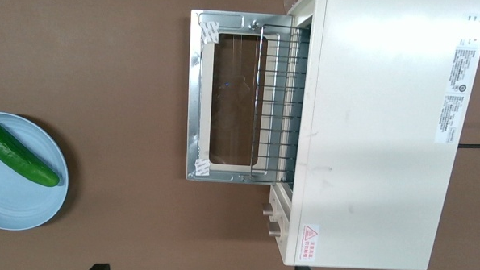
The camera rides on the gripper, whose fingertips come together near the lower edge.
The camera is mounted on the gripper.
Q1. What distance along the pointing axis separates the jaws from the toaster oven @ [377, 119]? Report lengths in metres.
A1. Around 0.232 m to go.

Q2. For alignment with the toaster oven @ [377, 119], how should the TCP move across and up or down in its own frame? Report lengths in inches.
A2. Move 7.5 in to the right and 2.9 in up.

